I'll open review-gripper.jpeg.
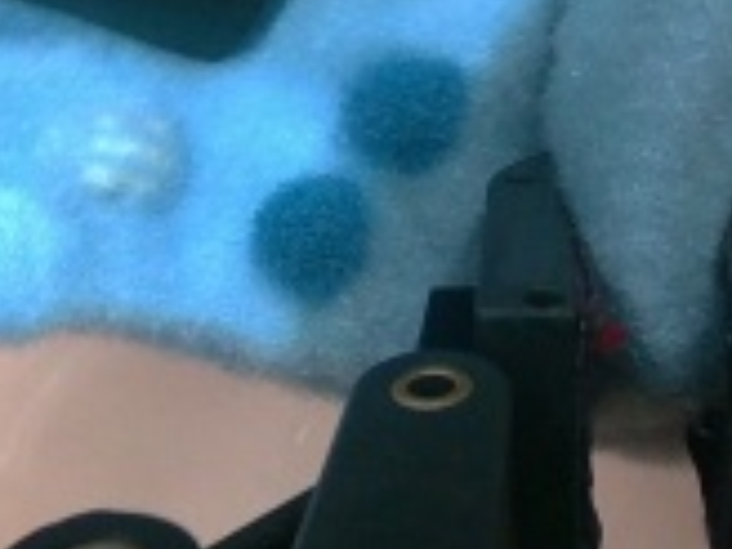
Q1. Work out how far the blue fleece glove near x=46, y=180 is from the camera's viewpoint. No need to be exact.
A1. 4 in

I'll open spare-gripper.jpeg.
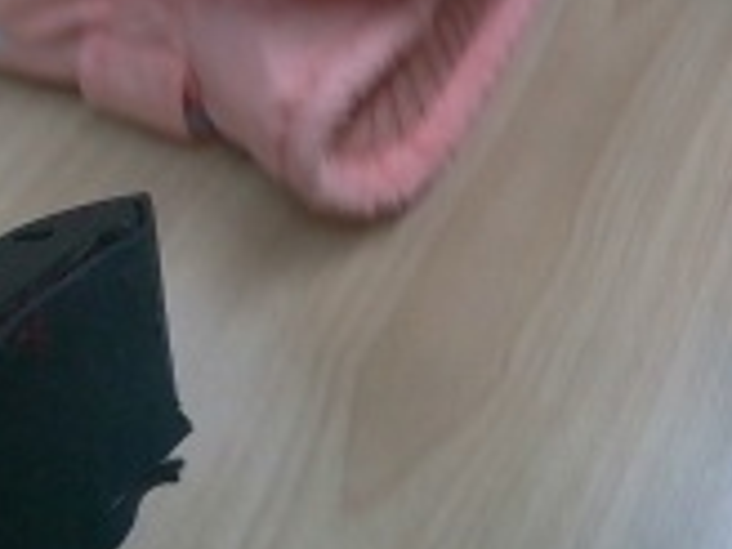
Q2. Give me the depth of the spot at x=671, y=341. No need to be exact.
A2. 7 in

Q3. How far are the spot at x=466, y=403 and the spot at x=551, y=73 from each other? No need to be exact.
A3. 3 in

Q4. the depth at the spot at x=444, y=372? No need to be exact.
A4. 7 in

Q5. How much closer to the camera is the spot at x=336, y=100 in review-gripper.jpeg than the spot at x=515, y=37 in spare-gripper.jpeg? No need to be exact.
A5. 4 in

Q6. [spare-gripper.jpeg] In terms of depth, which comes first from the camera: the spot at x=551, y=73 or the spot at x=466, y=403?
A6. the spot at x=466, y=403

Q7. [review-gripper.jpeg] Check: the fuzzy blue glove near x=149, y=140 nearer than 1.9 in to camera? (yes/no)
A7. no

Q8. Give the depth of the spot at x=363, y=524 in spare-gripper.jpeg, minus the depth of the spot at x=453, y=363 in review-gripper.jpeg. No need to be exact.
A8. 3 in

